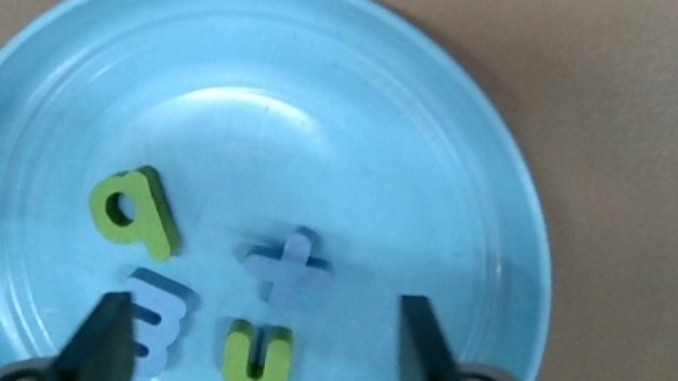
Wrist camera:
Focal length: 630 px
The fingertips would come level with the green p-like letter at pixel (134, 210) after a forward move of 51mm.
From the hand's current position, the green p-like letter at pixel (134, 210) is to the left.
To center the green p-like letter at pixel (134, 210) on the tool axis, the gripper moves 47mm to the left and 22mm up.
